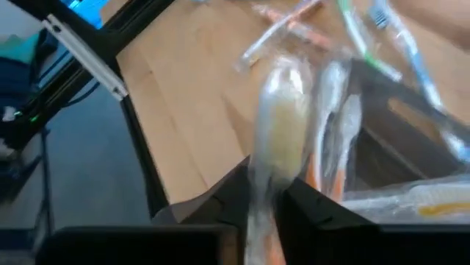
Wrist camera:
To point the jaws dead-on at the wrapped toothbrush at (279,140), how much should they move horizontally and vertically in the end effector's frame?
Right by 0.004 m / up by 0.023 m.
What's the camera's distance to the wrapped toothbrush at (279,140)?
0.085 m.
